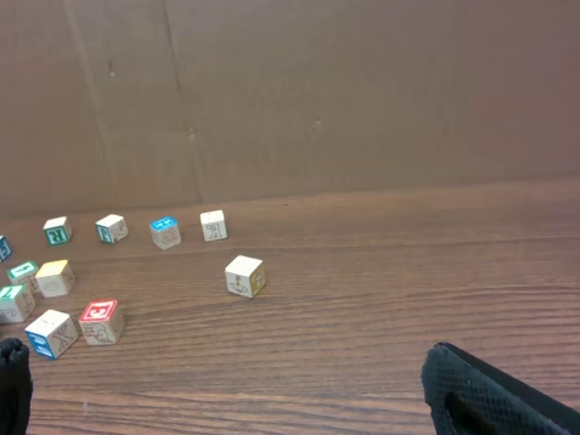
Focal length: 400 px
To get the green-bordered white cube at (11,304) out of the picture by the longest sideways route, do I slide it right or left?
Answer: right
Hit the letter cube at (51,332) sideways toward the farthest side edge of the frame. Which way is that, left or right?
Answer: right
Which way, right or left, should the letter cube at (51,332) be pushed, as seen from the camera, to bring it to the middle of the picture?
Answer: right
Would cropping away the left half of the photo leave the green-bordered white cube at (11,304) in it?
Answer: no
